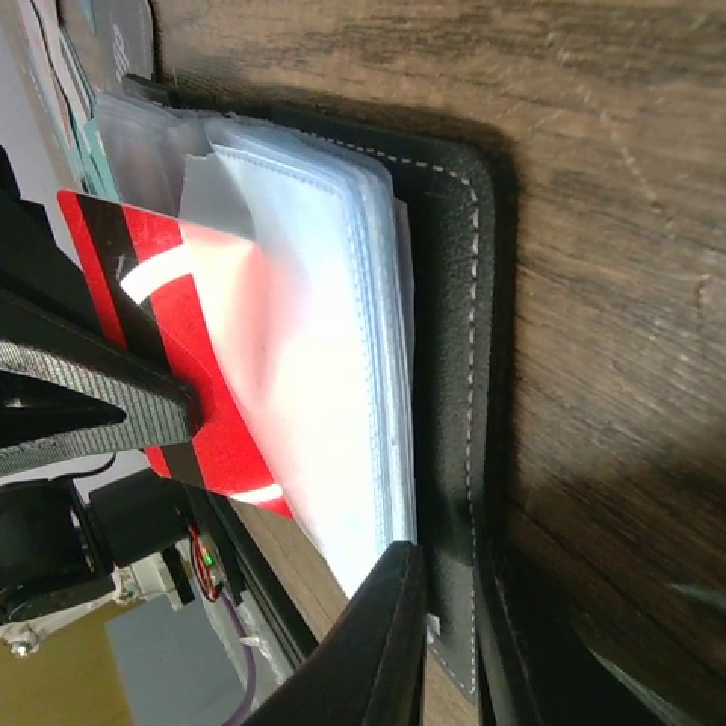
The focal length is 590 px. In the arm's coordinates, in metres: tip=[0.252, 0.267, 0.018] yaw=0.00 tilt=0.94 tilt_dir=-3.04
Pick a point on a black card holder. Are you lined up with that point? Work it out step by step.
Black card holder: at (460, 195)
Where the gripper would land if lowered vertically: (452, 573)
Gap right in the picture ≈ -0.001 m
Gap up in the picture ≈ 0.060 m
Picture right, in the arm's axes = (cos(yaw), sin(yaw)) = (cos(0.00), sin(0.00)) = (1.000, 0.000)
Picture up, in the arm's axes = (-sin(yaw), cos(yaw)) = (0.000, 1.000)
Move = gap right * picture right + gap up * picture up = -0.001 * (1.000, 0.000) + 0.060 * (0.000, 1.000) = (-0.001, 0.060) m
Target = tip + move = (0.252, 0.267) + (-0.001, 0.060) = (0.251, 0.327) m
Length of the move = sqrt((-0.001)^2 + 0.060^2) = 0.060 m
Lined up (within 0.02 m)? 0.060 >= 0.02, so no
